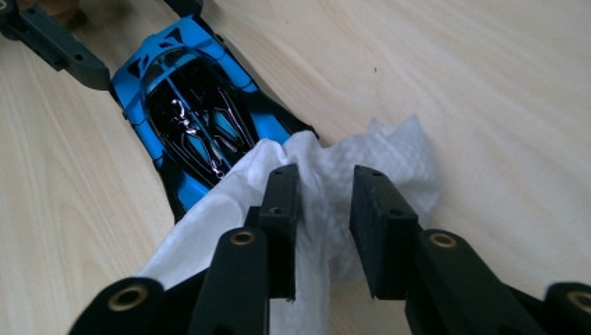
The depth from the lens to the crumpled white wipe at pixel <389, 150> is 11 centimetres.
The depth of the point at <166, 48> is 17 centimetres.
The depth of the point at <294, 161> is 10 centimetres.
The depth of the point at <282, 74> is 17 centimetres.
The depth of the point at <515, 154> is 13 centimetres.
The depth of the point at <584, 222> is 11 centimetres.
